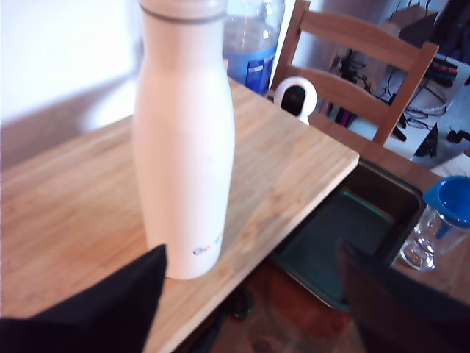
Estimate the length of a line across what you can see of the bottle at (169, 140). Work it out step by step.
Physical size: about 6.4 cm
Edges: (132, 140), (234, 140)
Apparent size = 234 - 132 = 102 px
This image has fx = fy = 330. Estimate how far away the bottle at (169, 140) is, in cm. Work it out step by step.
Depth = focal length * physical size / apparent size = 330 * 6.4 / 102 = 20.7 cm
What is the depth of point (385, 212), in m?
0.568
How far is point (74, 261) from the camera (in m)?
0.310
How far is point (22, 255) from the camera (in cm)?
30.8
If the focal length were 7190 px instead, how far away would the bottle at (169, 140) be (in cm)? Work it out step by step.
Depth = focal length * physical size / apparent size = 7190 * 6.4 / 102 = 451.1 cm
